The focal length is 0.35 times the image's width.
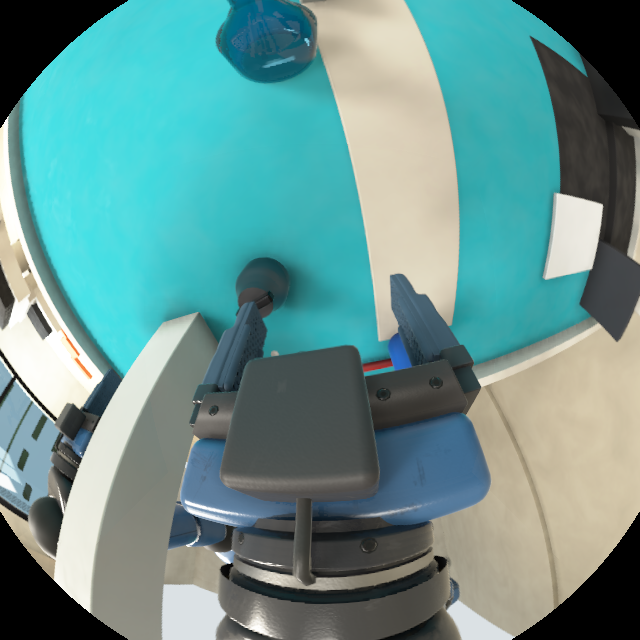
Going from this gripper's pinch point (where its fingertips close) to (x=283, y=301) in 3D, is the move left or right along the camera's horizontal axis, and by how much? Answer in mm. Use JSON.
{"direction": "left", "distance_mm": 37}

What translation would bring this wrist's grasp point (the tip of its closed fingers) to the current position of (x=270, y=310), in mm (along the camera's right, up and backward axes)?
(-46, -3, -34)

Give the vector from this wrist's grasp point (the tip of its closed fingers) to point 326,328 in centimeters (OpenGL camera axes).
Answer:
(0.5, -2.1, -10.5)

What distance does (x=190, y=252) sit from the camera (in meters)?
0.202

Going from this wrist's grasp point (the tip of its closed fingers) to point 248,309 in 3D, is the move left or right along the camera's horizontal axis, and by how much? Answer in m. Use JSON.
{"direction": "left", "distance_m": 0.051}

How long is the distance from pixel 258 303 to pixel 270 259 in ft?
0.177

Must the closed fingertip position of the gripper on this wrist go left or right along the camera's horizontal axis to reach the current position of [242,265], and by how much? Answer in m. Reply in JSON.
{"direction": "left", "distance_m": 0.082}

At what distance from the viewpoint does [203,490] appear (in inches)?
1.86

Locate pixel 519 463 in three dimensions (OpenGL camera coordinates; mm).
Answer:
(1645, -1183, -1047)

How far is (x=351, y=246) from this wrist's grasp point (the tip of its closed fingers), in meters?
0.081

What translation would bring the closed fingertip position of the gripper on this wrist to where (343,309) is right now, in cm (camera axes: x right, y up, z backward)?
(2.3, 0.0, -9.0)

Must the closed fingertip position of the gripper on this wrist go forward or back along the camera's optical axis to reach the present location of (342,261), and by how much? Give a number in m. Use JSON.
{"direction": "forward", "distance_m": 0.057}

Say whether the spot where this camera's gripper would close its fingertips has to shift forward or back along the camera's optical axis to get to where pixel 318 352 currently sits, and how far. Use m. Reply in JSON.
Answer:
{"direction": "back", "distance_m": 0.102}

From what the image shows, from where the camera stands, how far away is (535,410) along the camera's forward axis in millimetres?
1010

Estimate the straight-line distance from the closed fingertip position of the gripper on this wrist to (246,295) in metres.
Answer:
0.070

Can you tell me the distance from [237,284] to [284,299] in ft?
0.153

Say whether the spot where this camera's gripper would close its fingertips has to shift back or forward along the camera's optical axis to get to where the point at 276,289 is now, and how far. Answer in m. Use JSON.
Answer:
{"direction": "forward", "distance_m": 0.036}

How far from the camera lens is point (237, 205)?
0.586ft

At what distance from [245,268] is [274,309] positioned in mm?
47

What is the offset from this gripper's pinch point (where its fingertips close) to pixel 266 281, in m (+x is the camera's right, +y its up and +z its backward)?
(-0.049, 0.022, -0.030)
